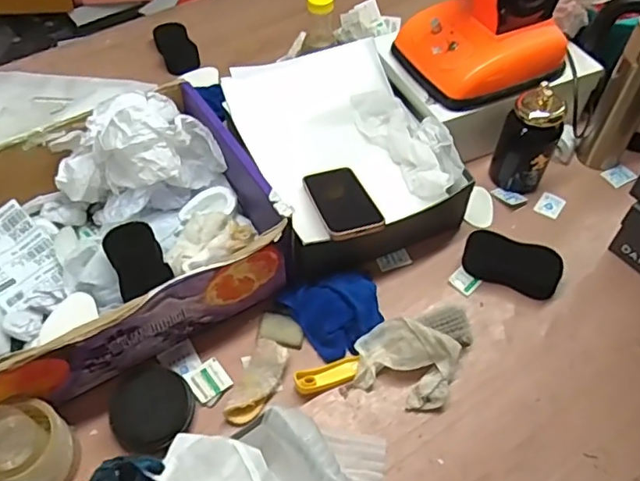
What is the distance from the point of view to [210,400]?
2.232ft

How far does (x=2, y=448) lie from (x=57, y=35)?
2077mm

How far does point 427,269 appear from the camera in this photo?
0.797 meters

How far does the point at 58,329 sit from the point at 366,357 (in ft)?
1.219

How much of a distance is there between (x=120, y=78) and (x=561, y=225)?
2.587 feet

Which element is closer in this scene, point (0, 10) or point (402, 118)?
point (402, 118)

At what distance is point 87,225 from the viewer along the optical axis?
0.814 meters

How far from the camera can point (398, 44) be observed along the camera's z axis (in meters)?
0.879

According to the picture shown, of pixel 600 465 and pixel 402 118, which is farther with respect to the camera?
pixel 402 118

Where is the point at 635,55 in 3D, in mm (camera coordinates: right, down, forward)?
(419, -245, 772)

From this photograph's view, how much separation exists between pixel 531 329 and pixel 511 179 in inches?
9.60

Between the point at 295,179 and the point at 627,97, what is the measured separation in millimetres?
483

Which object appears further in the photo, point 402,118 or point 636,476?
point 402,118

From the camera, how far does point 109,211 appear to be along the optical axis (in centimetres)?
73.7

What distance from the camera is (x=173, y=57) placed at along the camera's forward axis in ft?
3.495

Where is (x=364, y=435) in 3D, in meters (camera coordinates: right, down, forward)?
(0.051, 0.222, 0.663)

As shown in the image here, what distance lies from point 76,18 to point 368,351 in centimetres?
208.2

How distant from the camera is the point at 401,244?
0.806m

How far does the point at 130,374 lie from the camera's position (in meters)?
0.670

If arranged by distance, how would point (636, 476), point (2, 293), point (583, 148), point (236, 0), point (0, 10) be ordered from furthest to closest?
1. point (0, 10)
2. point (236, 0)
3. point (583, 148)
4. point (2, 293)
5. point (636, 476)

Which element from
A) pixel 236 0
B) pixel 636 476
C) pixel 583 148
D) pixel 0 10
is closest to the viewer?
pixel 636 476

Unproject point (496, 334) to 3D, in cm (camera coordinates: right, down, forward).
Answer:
(22.4, 12.0, 74.1)

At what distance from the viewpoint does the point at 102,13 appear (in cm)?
229.3
